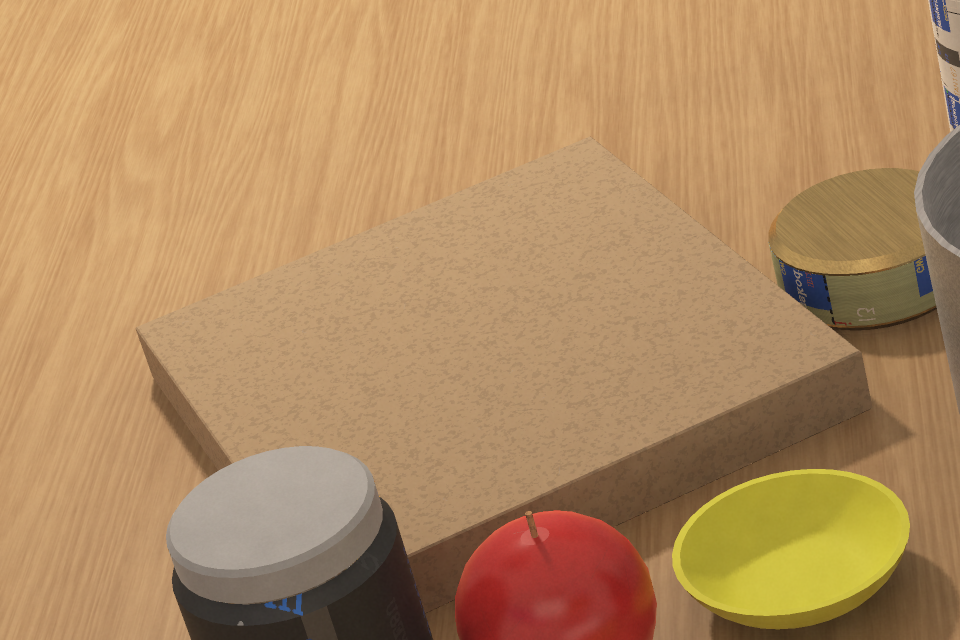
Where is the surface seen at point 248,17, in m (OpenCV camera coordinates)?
(-0.136, -0.178, 1.611)

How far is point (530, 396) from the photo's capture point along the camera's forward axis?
3.700 ft

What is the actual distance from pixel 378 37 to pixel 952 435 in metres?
0.56

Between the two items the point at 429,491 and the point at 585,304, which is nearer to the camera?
the point at 429,491

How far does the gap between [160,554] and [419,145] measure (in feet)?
1.13

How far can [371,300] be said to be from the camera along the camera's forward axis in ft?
4.03

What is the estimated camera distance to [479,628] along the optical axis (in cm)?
96.8

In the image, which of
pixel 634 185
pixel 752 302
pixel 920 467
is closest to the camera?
pixel 920 467

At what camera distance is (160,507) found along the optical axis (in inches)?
46.35

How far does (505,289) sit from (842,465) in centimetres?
19.5

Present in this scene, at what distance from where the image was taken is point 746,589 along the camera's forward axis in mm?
1024

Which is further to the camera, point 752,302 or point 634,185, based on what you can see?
point 634,185

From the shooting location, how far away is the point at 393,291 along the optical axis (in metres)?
1.23

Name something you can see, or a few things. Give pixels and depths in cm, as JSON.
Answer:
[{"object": "box", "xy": [513, 358], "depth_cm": 115.6}, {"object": "can", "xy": [855, 250], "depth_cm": 115.3}]

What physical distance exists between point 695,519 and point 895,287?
0.555ft

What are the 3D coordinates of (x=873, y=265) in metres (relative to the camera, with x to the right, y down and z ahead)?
(0.165, -0.023, 1.144)

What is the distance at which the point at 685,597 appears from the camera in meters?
1.04

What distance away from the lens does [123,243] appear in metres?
1.40
